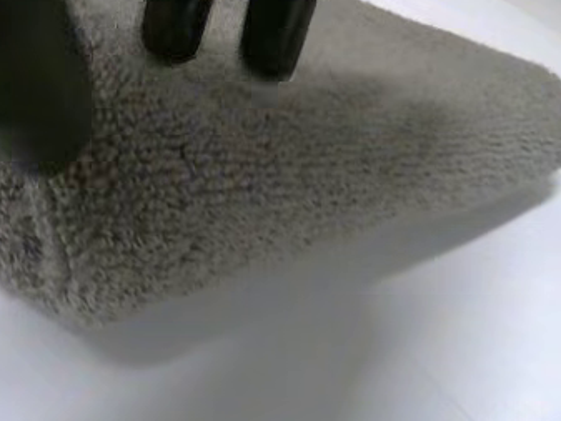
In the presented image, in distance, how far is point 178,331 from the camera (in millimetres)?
222

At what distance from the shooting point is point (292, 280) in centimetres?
25.0

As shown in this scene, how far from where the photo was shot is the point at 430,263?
0.28 m

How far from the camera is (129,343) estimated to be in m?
0.21
